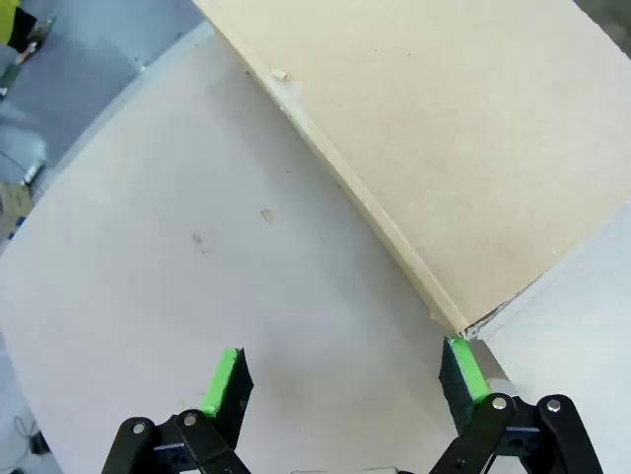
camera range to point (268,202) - 10 in
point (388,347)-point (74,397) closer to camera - point (388,347)
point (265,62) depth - 6 in
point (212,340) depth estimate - 10 in
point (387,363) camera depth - 9 in
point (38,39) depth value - 60 in
